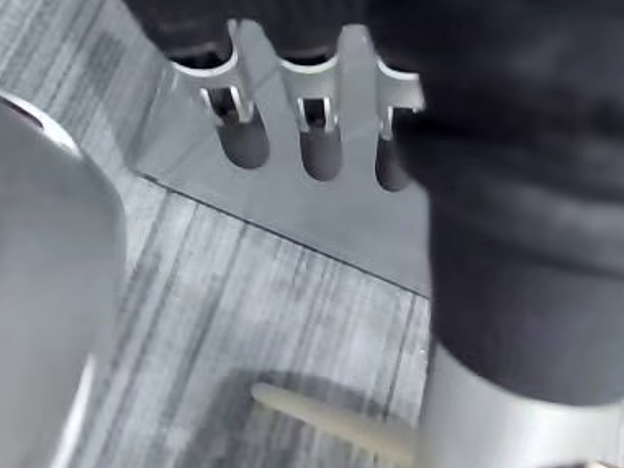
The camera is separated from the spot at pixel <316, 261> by 0.715 meters.
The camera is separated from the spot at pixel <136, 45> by 0.650 meters.
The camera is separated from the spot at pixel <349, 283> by 0.732 meters.
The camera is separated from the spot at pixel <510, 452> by 0.070 meters.
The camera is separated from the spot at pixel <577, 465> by 0.071 meters.
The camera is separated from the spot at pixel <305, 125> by 0.173 meters.
